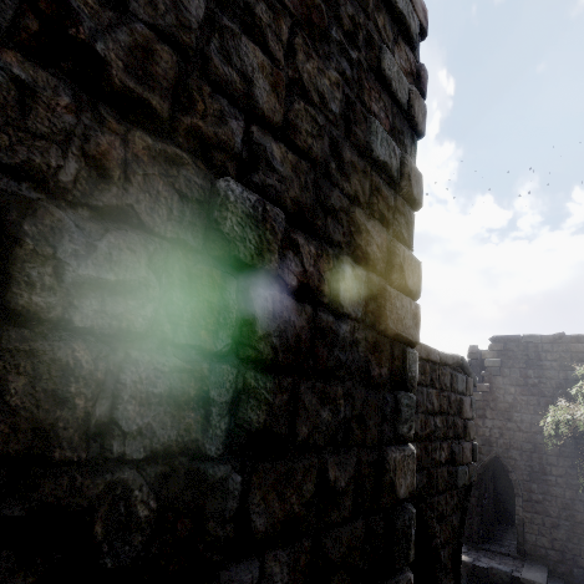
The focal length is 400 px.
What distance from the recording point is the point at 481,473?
734 inches

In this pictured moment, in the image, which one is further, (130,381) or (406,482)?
(406,482)

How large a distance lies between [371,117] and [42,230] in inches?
101

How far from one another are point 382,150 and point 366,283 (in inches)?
44.3

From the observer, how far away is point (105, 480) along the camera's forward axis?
4.50 ft

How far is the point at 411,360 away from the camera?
325cm

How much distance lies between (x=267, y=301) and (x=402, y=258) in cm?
160

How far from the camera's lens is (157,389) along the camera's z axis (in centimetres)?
154

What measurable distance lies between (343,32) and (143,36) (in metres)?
1.82

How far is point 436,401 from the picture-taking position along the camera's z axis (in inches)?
264

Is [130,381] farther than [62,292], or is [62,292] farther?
[130,381]

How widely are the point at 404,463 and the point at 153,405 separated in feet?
7.08

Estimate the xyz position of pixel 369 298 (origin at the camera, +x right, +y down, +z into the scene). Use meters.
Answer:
(0.57, 0.05, 2.87)

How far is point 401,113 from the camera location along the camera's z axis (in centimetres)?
362

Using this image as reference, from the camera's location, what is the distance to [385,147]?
10.5 ft

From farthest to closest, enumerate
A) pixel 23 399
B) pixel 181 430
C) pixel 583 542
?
pixel 583 542 → pixel 181 430 → pixel 23 399

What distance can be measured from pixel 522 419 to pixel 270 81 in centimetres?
2062

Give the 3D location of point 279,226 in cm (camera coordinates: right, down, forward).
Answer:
(-6, -34, 203)

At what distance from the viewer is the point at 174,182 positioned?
1673 mm

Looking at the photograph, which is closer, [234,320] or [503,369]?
[234,320]

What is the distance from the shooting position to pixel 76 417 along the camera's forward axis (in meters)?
1.32

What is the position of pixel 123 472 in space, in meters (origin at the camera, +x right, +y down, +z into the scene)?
(-0.58, 0.63, 1.42)

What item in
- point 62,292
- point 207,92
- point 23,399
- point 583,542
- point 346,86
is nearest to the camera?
point 23,399
